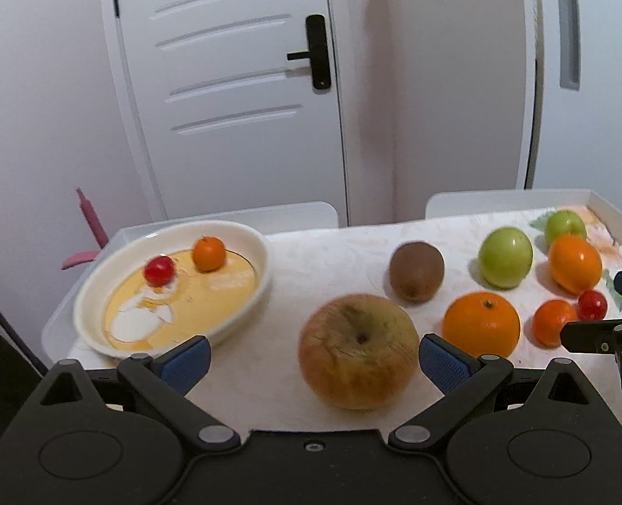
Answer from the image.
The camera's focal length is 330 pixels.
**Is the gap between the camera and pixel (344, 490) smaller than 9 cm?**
yep

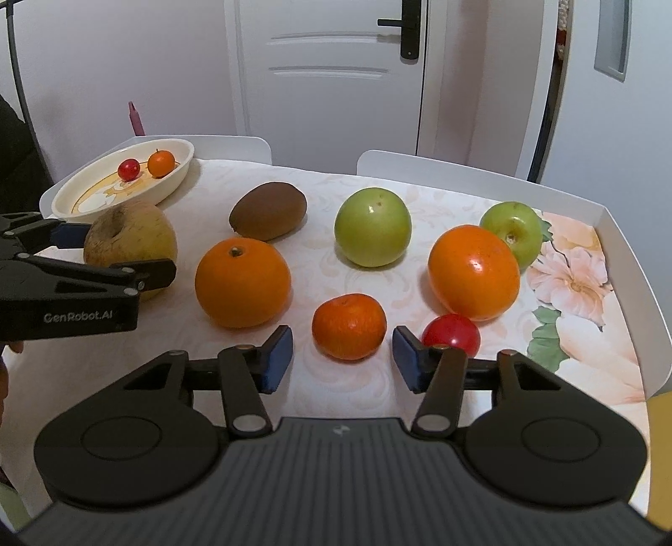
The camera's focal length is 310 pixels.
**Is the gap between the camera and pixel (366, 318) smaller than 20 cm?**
yep

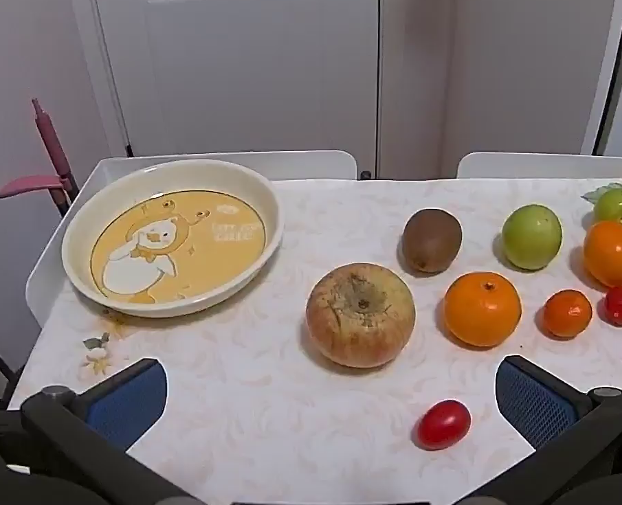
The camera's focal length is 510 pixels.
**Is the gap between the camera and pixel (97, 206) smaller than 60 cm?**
yep

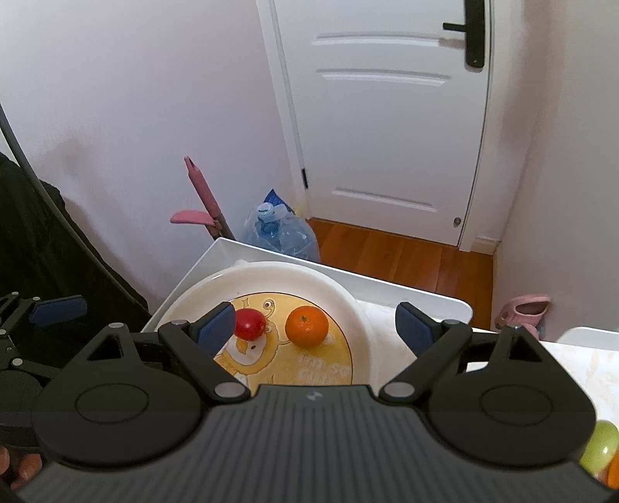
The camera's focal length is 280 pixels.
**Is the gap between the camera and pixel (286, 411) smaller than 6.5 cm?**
yep

